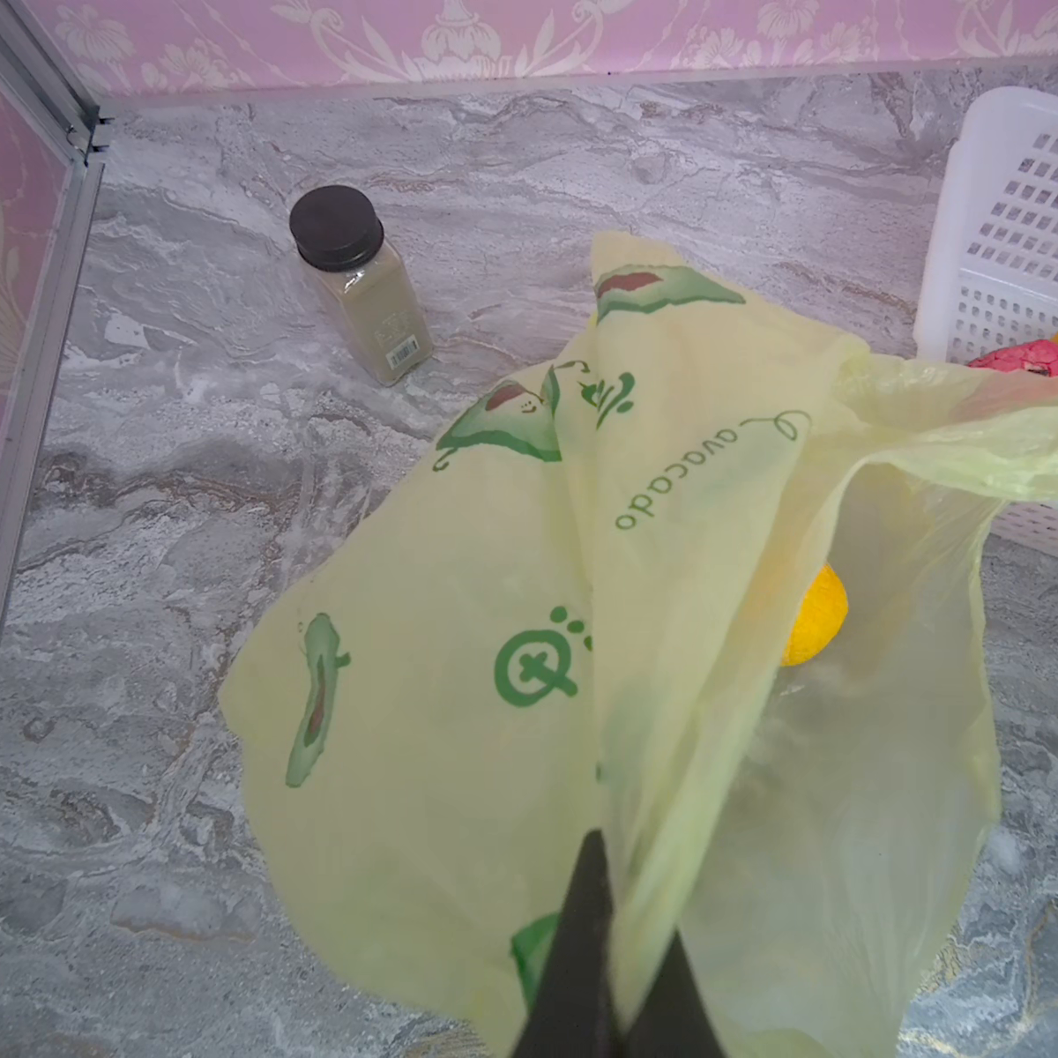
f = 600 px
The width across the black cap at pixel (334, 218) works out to 4.1 centimeters.
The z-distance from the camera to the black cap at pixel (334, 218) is 30.1 centimeters.
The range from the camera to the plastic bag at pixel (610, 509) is 12.5 centimeters.
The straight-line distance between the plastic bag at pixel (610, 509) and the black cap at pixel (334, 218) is 26.7 centimeters.
